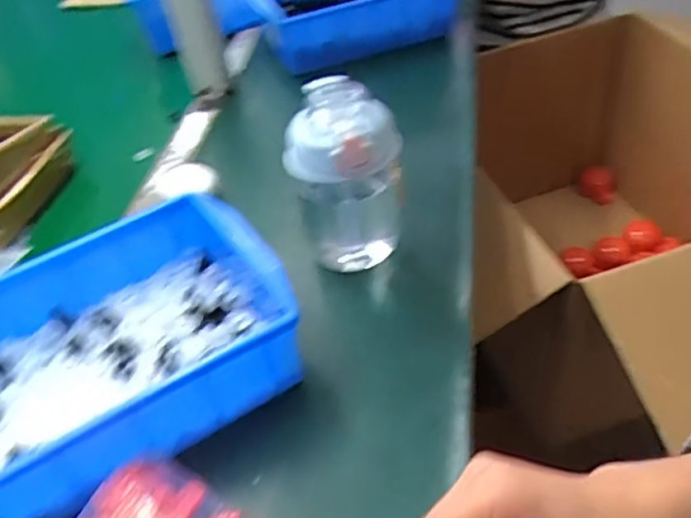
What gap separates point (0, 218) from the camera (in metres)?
0.629

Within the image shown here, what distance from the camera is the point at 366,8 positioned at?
0.794m

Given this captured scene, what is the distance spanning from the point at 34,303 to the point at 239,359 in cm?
20.3

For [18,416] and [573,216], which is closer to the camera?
[18,416]

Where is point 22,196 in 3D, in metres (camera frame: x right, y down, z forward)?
(-0.334, -0.064, 0.649)

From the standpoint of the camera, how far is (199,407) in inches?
16.11

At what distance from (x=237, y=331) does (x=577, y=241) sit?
875mm

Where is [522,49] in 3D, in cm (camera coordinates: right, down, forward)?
(28.6, -33.7, 101.1)

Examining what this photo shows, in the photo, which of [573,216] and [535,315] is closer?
[535,315]

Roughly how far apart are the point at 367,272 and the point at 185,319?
0.155 metres

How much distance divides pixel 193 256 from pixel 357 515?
0.246 meters

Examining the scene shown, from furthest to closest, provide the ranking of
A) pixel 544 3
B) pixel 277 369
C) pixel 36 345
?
1. pixel 544 3
2. pixel 36 345
3. pixel 277 369

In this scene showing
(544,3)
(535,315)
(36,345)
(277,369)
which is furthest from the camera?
(544,3)

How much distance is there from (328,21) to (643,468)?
67.3 centimetres

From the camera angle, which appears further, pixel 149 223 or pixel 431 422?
pixel 149 223

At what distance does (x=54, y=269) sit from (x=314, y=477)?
26.0 cm

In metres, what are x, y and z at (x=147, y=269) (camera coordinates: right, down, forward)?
(-0.166, 0.009, 0.527)

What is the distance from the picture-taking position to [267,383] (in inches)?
17.19

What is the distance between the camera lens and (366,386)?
1.519 ft

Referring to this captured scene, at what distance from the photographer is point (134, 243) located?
51.5 cm

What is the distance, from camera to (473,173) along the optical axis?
66.2 cm

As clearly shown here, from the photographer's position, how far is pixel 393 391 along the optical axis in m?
0.456

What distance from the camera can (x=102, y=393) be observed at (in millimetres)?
450
